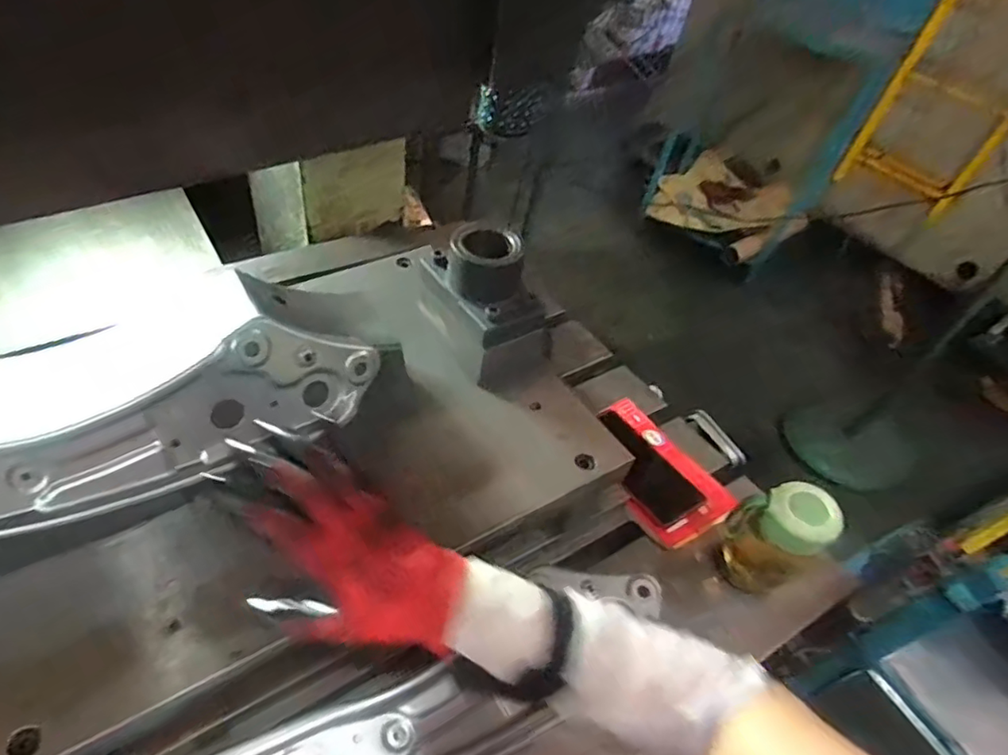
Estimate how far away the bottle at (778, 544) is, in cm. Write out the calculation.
Endpoints: (720, 578), (829, 493)
True size ≈ 14.1 cm
Size in pixels = √((829 - 720)² + (578 - 493)²) = 138 px
Focal length ≈ 590 px
Distance from the camera = focal length × true size / size in pixels = 590 × 14.1 / 138 = 60.3 cm
